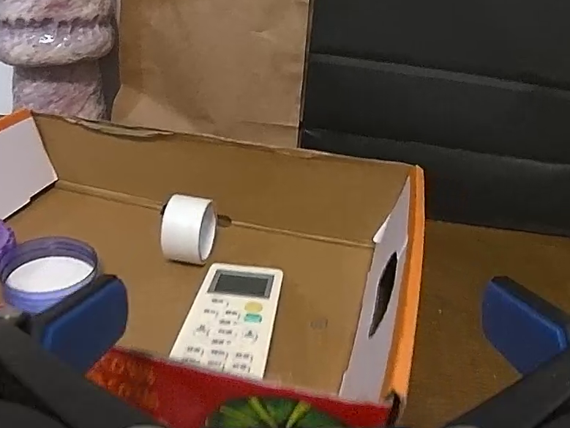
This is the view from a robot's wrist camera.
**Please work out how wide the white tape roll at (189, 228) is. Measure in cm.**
Around 4.0 centimeters across.

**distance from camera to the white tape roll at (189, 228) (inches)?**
13.8 inches or so.

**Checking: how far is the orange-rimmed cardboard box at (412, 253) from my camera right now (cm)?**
Close to 26.3 centimeters.

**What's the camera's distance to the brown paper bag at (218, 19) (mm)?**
490 millimeters or so.

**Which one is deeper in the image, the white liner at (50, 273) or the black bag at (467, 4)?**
The black bag sits farther back.

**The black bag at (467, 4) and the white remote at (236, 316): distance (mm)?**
My estimate is 290 millimeters.

